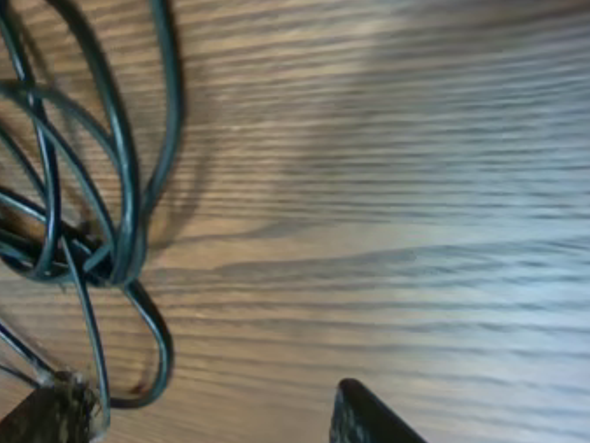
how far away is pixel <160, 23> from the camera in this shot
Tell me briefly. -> Roughly 14.1 centimetres.
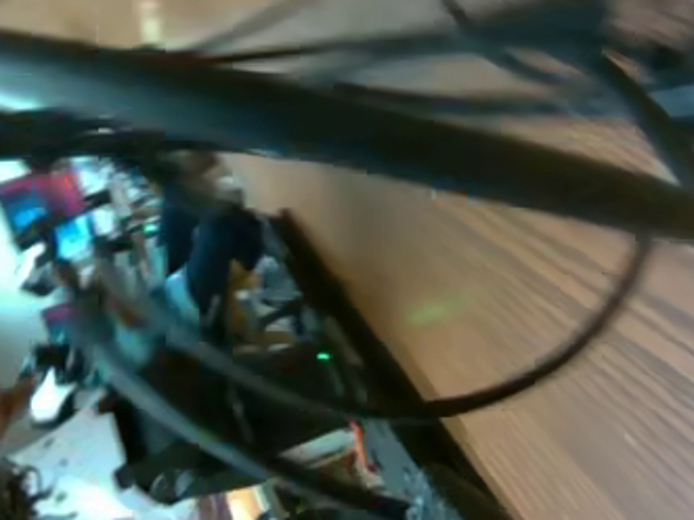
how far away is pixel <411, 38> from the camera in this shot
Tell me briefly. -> Roughly 28.5 centimetres.
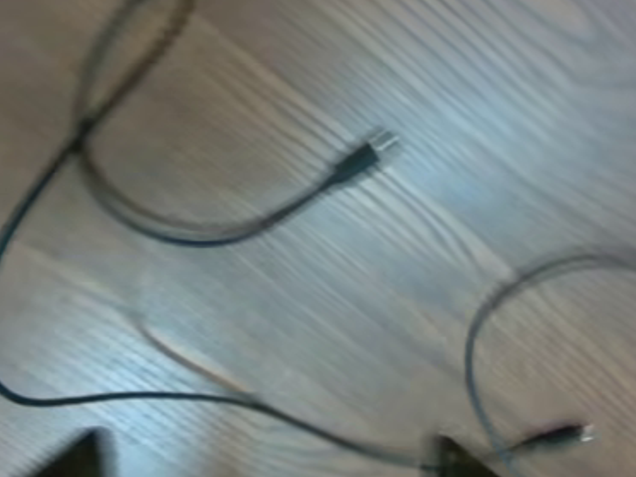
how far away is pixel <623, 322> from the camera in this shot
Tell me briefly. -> Roughly 35.5 centimetres.
